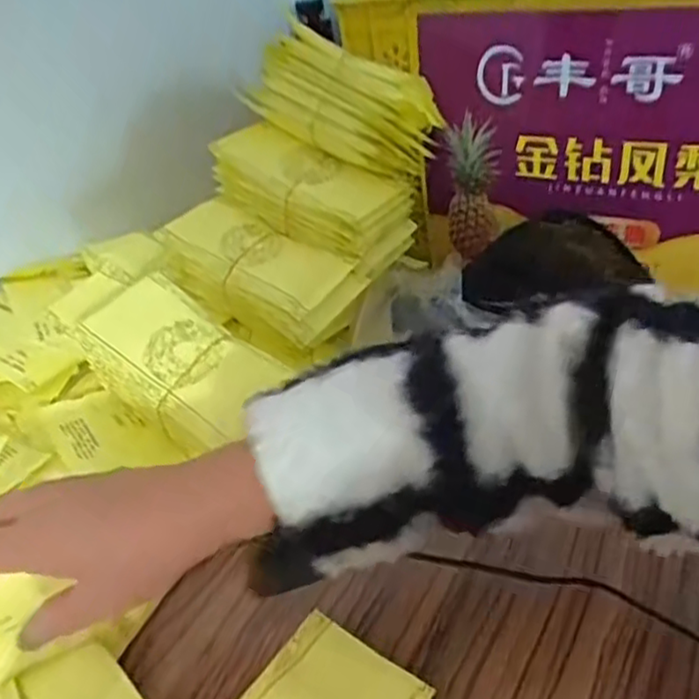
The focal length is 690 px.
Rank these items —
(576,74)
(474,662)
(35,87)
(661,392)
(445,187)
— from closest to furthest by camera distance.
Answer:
(661,392) → (474,662) → (576,74) → (445,187) → (35,87)

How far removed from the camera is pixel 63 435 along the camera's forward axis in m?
0.545

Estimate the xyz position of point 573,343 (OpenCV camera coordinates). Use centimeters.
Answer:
(10.5, -0.3, 32.4)

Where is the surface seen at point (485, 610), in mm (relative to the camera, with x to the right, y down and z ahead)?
(80, 153, 400)

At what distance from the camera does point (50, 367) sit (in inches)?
22.59

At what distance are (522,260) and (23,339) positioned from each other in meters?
0.455

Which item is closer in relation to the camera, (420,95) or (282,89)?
(420,95)

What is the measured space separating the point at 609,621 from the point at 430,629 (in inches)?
3.96

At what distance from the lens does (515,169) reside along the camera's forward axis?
631mm

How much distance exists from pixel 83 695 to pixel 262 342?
0.337 m

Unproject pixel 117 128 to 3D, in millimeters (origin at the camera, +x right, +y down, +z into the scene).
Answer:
(-330, -315, 983)

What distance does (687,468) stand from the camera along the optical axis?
0.940 feet

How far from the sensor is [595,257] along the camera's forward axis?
602 millimetres

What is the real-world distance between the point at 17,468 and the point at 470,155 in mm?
472

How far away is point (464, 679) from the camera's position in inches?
15.09

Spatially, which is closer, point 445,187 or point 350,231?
point 350,231

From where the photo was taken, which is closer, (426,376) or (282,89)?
(426,376)

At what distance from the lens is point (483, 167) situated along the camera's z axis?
64.8 cm

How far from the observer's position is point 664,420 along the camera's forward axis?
29.4 cm

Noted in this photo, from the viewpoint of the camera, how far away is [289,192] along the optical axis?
2.013 feet

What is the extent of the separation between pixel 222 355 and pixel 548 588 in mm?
276

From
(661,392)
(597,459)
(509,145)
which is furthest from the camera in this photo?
(509,145)

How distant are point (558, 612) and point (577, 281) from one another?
33.2cm
